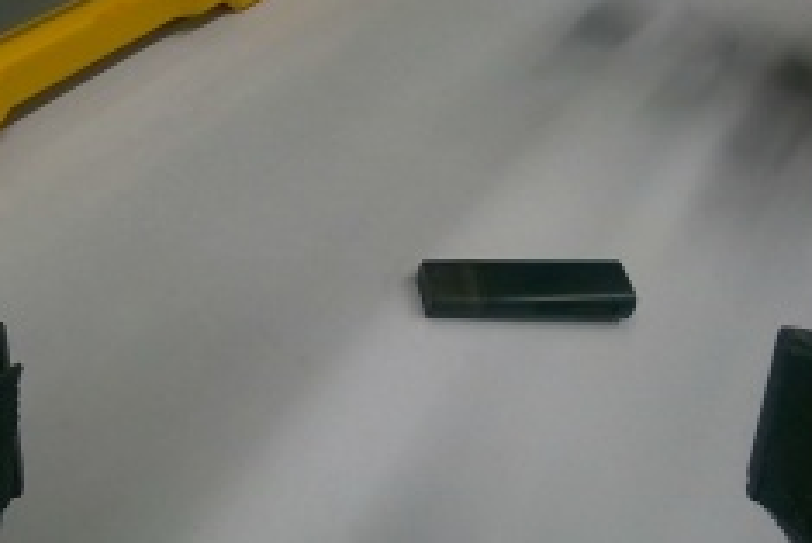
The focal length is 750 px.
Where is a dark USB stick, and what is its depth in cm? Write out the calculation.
Position in the image: (533, 292)
Edges: (419, 290), (630, 290)
Size in the image = 630 - 419 = 211 px
Actual size ~ 6.1 cm
Distance = focal length * actual size / size in the image = 750 * 6.1 / 211 = 21.7 cm
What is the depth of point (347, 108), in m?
0.267
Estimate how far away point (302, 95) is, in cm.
26.8
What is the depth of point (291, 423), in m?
0.184
